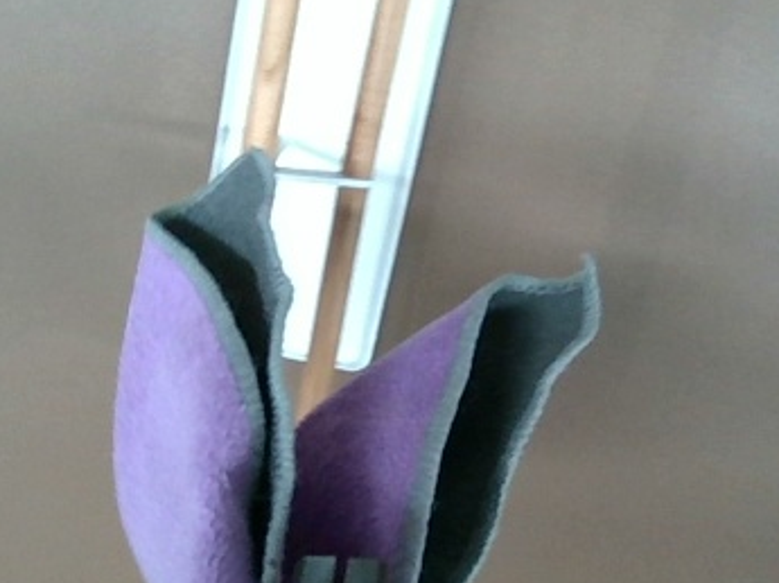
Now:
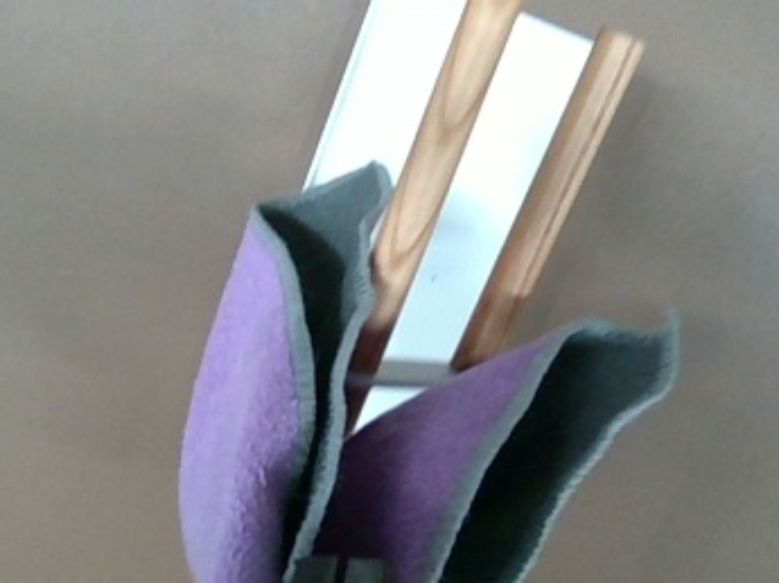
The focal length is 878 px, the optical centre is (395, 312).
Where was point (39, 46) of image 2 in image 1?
[2, 4]
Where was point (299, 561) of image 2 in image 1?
on the gripper
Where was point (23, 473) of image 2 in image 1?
[41, 364]
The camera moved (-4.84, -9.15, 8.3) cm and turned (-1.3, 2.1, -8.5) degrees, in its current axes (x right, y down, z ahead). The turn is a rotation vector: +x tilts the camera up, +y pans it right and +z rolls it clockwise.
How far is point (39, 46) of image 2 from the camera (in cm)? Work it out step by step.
In image 1: (2, 4)
Lens distortion: small
With the camera's turn undone = (2, 4) rotated by (1.3, -2.1, 8.5) degrees = (12, -83)
Disparity in y = -83 - 46 = -129 px
Pixels from centre = -83 - 312 = -395 px
Depth = (focal length * move down - pixels from centre * move ahead) / disparity = (878 * (-9.15) - (-395) * 8.3) / (-129) = (-8033.7 - (-3278.5)) / (-129) = -4755.2 / (-129) = 36.9 cm
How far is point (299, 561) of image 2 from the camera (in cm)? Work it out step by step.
In image 1: it moves with the camera, so can't triangulate
Depth by eye ≈ 15.7 cm
